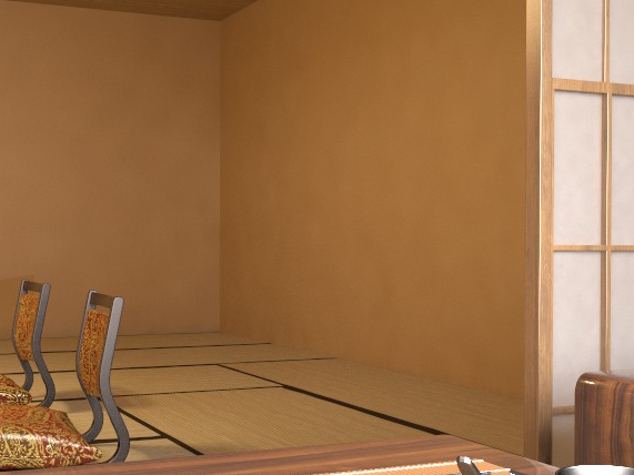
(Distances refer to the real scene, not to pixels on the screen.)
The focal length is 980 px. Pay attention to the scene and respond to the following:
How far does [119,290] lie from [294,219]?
1673 mm

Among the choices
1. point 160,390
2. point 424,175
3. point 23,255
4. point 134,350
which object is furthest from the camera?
point 23,255

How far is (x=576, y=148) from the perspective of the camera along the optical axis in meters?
3.19

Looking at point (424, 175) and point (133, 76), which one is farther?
point (133, 76)

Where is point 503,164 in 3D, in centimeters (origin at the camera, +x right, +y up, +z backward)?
(87, 34, -475)

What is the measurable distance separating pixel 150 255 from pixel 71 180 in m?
0.85

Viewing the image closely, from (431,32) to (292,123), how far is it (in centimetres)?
167

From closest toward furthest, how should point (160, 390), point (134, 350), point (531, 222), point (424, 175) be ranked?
point (531, 222) → point (160, 390) → point (424, 175) → point (134, 350)

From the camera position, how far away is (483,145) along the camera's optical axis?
16.0 ft

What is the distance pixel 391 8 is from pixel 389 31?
129mm

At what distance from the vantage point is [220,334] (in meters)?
7.66

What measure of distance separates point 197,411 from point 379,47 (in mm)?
2589

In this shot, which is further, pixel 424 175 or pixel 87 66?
pixel 87 66

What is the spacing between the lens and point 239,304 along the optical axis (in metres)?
7.52

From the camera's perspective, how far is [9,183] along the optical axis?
7.11m

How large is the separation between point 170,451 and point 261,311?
12.6 feet

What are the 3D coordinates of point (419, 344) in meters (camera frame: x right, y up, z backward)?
(0.55, -0.58, -5.36)

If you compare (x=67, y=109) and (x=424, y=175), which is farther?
(x=67, y=109)

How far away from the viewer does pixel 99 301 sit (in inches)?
130

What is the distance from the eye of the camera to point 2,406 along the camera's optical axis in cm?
319

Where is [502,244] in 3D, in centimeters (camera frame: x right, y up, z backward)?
(87, -4, -475)

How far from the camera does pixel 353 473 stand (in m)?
0.89

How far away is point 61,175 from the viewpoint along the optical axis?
7.29 meters
